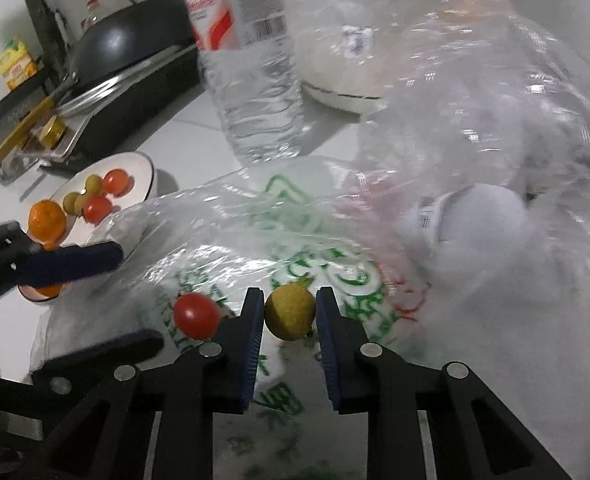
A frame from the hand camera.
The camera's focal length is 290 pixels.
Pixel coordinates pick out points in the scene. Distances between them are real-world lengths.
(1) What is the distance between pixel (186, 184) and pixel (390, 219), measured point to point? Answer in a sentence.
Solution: Pixel (186, 184) and pixel (390, 219) sit about 19.3 centimeters from each other.
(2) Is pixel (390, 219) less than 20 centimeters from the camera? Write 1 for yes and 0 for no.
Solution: 1
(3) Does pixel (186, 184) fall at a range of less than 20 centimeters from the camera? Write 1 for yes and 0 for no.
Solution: 0
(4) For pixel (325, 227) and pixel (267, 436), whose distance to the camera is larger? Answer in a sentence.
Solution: Of pixel (325, 227) and pixel (267, 436), the one sitting further away is pixel (325, 227).
